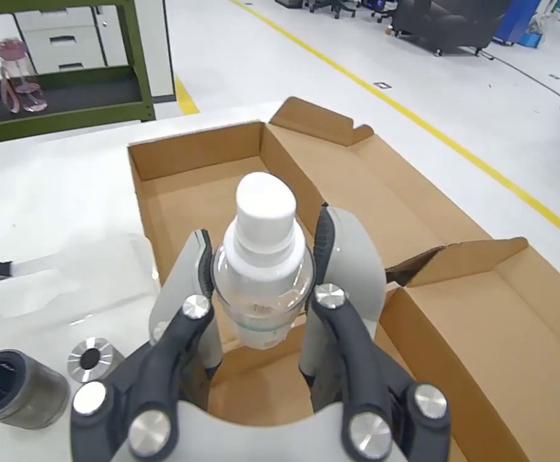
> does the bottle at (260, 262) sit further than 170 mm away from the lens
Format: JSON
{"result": false}
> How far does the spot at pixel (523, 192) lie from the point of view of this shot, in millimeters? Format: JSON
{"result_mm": 1594}
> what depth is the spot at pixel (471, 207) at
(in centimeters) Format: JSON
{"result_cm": 144.6}
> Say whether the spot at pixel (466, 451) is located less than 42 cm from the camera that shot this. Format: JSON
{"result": true}
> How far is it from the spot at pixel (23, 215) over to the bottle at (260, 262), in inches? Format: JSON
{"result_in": 18.9}
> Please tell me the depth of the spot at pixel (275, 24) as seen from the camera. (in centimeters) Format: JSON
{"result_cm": 332.0}
